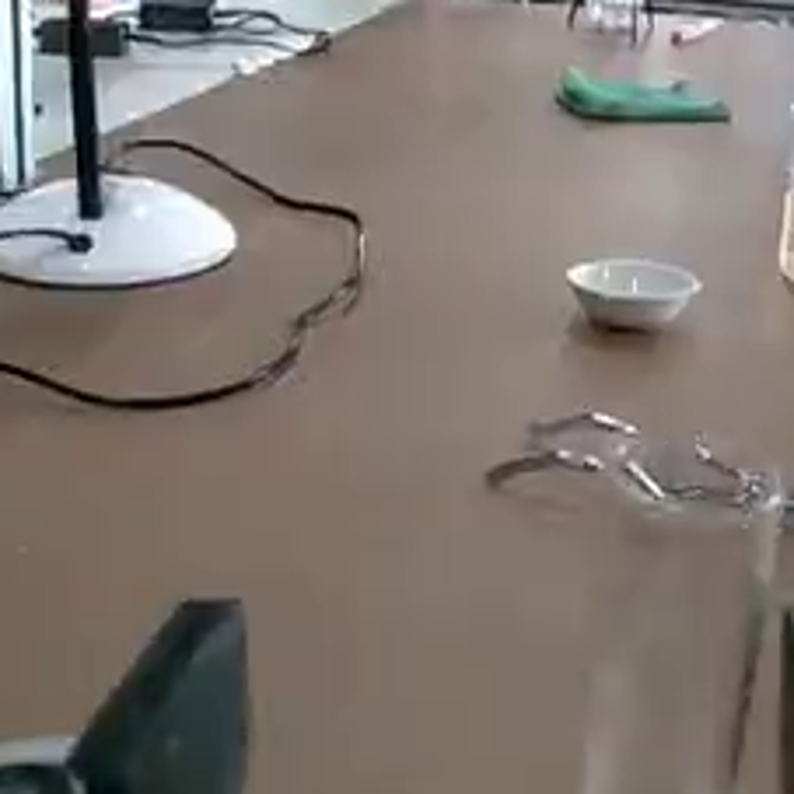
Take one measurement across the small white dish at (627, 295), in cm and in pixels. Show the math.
Actual size ≈ 5.9 cm
Edge pixels: (575, 295), (694, 295)
Apparent size = 694 − 575 = 119 px
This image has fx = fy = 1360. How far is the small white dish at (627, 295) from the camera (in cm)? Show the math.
Depth = focal length × actual size ÷ apparent size = 1360 × 5.9 ÷ 119 = 67.4 cm
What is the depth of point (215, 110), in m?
1.145
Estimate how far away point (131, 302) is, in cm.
68.0
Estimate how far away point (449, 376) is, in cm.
61.8
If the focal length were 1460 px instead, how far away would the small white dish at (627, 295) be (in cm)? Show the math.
Depth = focal length × actual size ÷ apparent size = 1460 × 5.9 ÷ 119 = 72.4 cm
